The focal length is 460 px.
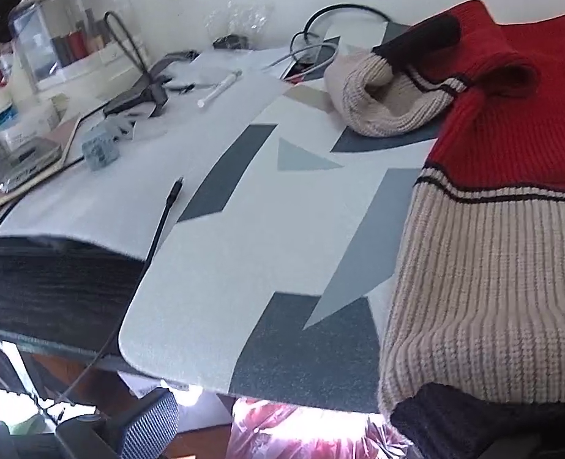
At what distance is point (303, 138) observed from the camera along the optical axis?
0.41 metres

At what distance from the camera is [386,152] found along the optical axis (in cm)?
36.3

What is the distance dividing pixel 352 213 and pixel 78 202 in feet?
0.75

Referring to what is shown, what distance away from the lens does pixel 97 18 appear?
2.245 ft

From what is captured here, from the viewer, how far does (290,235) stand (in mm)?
297

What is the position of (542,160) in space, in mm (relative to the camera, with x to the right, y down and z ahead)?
(170, -51, 267)

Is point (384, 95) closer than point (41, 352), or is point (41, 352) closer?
point (41, 352)

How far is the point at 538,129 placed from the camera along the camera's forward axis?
11.73 inches

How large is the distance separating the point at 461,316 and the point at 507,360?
0.099ft

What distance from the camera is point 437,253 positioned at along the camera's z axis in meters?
0.22

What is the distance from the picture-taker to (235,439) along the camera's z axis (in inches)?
29.33

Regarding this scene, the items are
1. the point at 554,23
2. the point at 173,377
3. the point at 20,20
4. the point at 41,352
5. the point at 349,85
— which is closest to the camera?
the point at 173,377

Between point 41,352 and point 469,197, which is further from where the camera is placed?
point 41,352

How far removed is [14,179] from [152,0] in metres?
0.47

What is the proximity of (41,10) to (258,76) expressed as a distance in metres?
0.39

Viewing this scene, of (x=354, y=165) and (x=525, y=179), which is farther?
(x=354, y=165)

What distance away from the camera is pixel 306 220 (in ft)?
1.01

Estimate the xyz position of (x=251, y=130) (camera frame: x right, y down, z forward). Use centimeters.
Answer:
(-2.8, -9.1, 41.5)

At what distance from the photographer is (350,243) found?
281 millimetres

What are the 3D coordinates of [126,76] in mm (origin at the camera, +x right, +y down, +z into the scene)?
(-264, -265, 720)

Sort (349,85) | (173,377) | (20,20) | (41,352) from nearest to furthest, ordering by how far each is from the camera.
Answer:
(173,377) < (41,352) < (349,85) < (20,20)

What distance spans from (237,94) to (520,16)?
444mm

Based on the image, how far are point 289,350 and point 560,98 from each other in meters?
0.31
